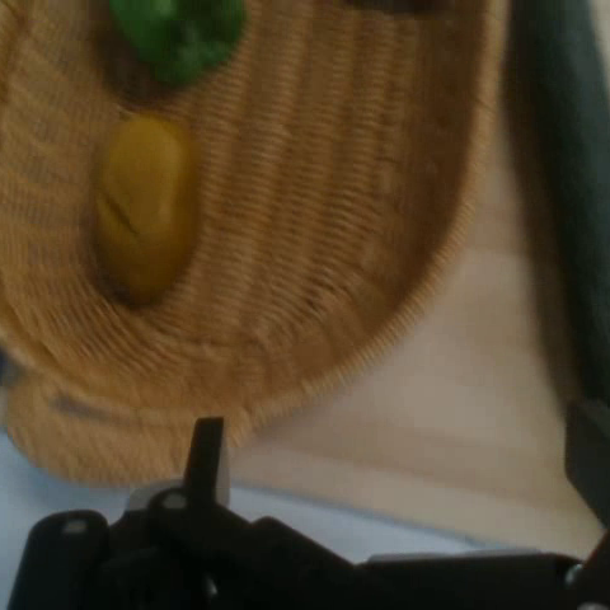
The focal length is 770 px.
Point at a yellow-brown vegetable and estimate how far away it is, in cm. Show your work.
Position in the image: (145, 225)
Edges: (146, 116), (146, 303)
Apparent size = 303 - 116 = 187 px
True size ≈ 9.7 cm
Distance = focal length * true size / apparent size = 770 * 9.7 / 187 = 39.9 cm
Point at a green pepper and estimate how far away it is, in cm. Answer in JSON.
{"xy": [182, 37], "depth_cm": 42.4}
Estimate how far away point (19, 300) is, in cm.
40.2
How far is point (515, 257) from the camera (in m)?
0.40
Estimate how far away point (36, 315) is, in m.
0.40
